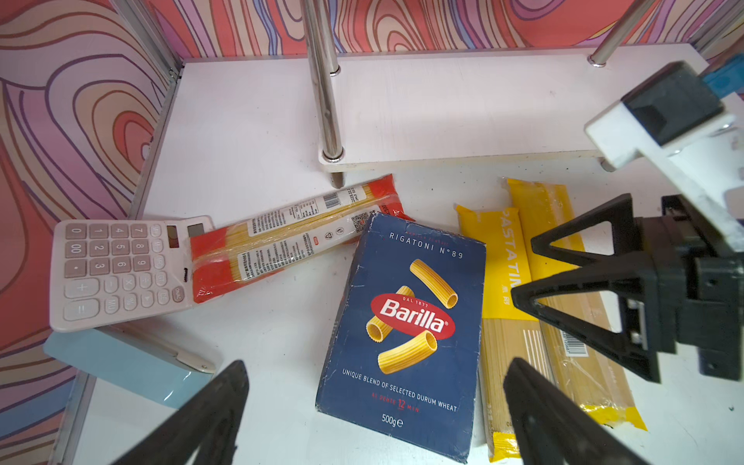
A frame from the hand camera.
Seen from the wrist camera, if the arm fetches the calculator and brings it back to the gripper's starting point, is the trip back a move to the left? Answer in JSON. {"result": "no"}
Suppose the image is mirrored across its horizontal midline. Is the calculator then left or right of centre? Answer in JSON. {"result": "left"}
